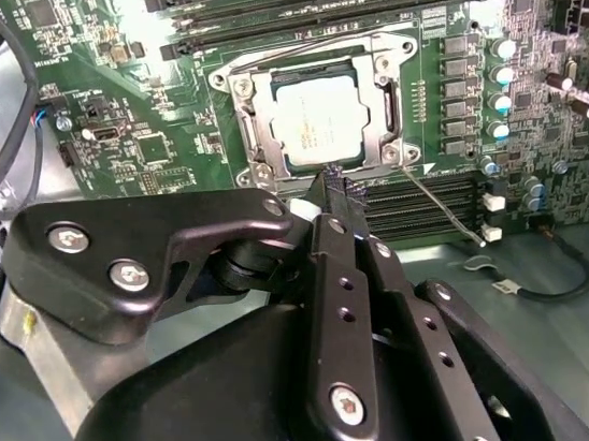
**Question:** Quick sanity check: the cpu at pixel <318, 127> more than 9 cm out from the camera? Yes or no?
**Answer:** yes

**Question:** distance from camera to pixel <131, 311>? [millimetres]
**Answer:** around 67 mm

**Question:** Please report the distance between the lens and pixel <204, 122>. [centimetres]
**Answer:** around 22.6 cm

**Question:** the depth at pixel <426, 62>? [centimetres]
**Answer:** around 20.8 cm

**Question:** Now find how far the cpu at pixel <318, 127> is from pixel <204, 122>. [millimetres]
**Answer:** around 60 mm

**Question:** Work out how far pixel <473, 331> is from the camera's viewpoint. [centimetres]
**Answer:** around 10.2 cm

